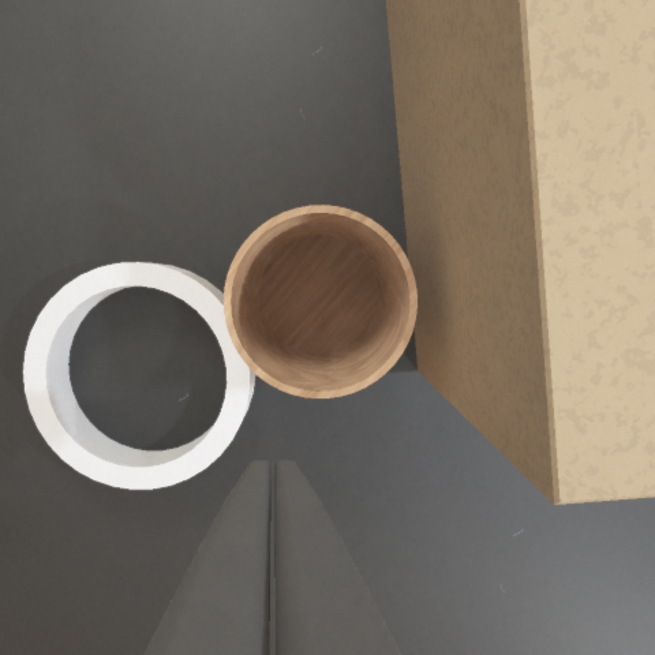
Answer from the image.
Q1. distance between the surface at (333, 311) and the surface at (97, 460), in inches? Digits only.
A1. 4.6

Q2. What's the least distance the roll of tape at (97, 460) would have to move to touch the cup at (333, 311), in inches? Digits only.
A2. 0.2

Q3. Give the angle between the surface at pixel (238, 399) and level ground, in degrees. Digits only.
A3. 0

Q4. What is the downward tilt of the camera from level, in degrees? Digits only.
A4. 85

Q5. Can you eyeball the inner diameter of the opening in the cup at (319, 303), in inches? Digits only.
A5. 2.2

